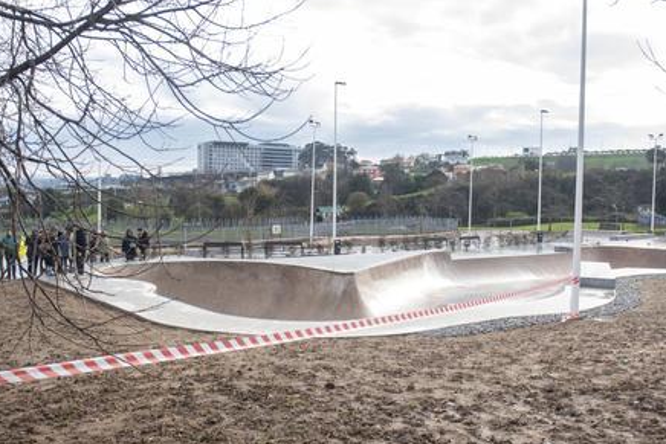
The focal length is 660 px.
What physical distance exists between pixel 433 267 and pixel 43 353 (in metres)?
16.2

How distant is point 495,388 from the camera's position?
7.24m

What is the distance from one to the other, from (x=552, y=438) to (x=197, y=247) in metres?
27.0

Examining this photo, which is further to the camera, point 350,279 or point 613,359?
point 350,279

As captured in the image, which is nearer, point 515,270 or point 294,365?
point 294,365

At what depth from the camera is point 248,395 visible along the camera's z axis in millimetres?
7047

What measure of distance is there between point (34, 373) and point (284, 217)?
4753 centimetres

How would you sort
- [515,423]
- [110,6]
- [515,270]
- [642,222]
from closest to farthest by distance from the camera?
[110,6] < [515,423] < [515,270] < [642,222]

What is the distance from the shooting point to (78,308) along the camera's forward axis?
48.6 ft

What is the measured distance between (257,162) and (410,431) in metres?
2.78

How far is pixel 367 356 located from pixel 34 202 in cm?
577

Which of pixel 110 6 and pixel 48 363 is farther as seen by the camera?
pixel 48 363

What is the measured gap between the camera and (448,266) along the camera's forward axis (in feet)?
83.0

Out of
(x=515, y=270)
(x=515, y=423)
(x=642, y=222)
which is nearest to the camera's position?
(x=515, y=423)

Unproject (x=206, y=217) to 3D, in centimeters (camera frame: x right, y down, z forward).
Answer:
(-106, -4, 554)

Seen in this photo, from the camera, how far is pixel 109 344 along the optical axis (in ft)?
33.7

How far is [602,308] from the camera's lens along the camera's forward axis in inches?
601

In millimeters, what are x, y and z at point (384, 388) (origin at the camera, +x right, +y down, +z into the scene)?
(567, 1853, 7315)

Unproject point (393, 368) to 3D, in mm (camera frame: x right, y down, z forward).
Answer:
(766, 1869, 8376)

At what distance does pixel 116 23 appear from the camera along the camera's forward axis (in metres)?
4.01

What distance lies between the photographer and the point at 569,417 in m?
6.10

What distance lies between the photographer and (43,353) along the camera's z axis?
9.88 metres

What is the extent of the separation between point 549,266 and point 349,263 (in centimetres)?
1219
